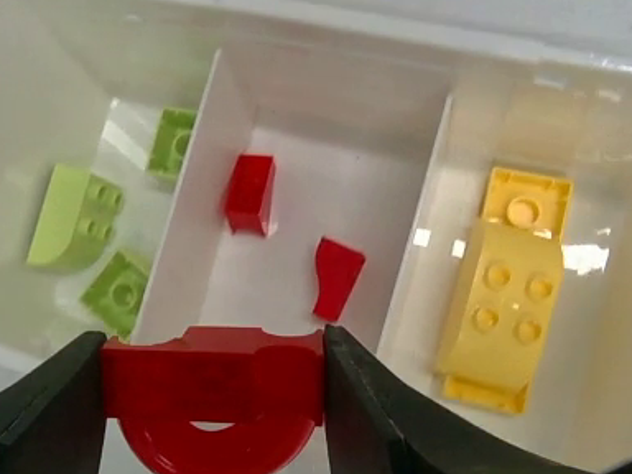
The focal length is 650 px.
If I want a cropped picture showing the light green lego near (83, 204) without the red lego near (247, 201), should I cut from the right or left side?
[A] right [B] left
A
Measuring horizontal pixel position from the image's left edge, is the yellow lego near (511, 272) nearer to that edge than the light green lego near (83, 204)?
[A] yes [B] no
B
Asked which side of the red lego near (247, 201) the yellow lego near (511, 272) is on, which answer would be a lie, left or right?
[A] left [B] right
A
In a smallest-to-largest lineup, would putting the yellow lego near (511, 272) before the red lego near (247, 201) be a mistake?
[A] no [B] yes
B
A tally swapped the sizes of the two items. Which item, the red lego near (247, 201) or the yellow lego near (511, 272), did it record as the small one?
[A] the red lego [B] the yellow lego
B
